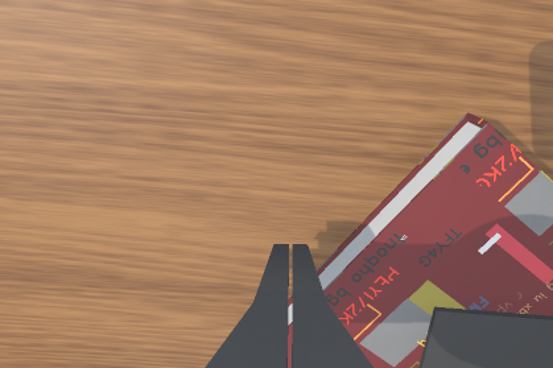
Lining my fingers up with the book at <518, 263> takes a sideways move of 84 mm right.
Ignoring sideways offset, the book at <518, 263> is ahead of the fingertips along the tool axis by 13 mm.
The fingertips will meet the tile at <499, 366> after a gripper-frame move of 82 mm right, 59 mm down and 11 mm forward.
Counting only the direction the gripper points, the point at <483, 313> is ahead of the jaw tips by 12 mm.
